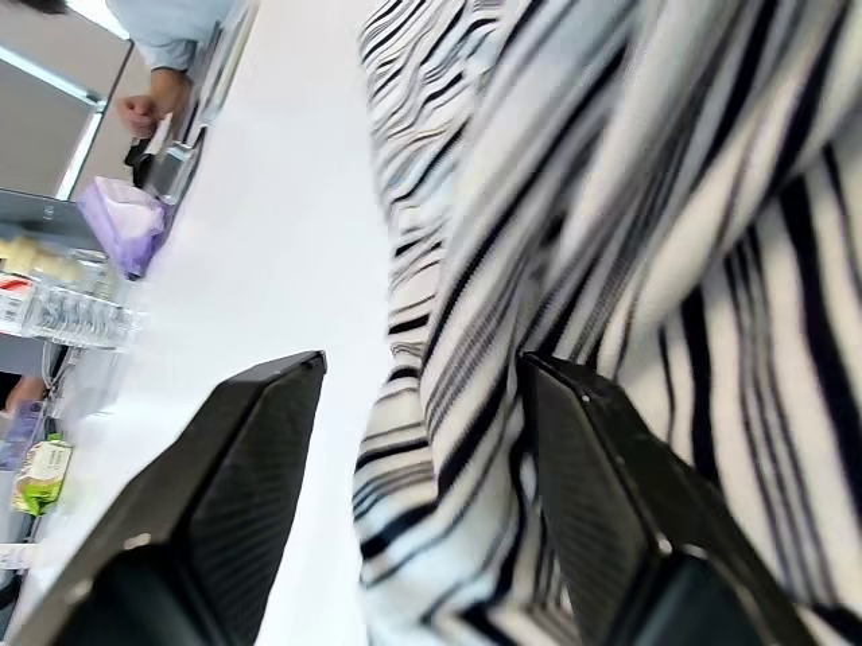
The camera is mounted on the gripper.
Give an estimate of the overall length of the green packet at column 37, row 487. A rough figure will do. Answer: 10 centimetres
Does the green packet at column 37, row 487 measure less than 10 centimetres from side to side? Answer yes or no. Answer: Yes
